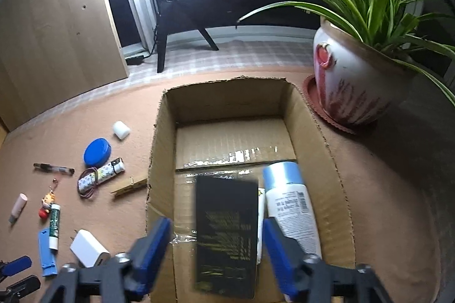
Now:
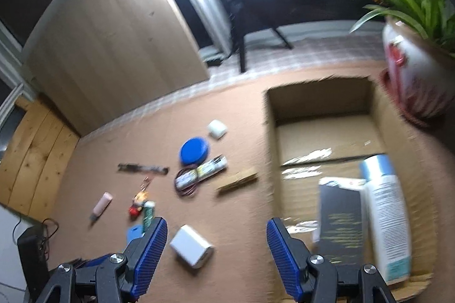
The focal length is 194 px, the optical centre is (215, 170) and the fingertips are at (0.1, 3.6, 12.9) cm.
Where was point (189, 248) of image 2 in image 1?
[85, 253]
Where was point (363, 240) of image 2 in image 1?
[259, 252]
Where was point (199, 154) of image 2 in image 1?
[100, 155]
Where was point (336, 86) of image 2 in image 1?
[246, 87]
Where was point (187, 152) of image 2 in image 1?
[90, 154]
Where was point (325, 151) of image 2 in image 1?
[227, 155]
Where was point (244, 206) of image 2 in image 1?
[136, 211]
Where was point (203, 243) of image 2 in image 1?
[98, 249]
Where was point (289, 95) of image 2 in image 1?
[192, 96]
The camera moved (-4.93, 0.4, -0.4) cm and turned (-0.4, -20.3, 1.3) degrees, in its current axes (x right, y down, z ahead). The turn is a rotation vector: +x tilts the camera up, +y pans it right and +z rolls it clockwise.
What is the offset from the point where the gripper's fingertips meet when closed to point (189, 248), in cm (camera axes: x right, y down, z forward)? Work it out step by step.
Match in image 1: (85, 253)
Lens distortion: too large to triangulate
Depth by eye: about 22.2 cm
Right of the camera: about -3.2 cm
Down from the camera: about 9.6 cm
From the fingertips = (right, down, depth) - fingertips = (-3.2, 9.6, 22.2) - (0.1, 3.6, 12.9) = (-3.3, 6.0, 9.3) cm
Would closing now pinch that exact spot? no
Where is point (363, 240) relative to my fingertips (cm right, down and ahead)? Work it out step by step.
Match in image 1: (259, 252)
Lens distortion: too large to triangulate
Depth by eye: about 13.5 cm
Right of the camera: about 14.0 cm
Down from the camera: about 6.6 cm
From the fingertips = (right, down, depth) - fingertips = (14.0, 6.6, 13.5) - (0.1, 3.6, 12.9) = (13.9, 3.0, 0.6) cm
Would closing now pinch that exact spot? no
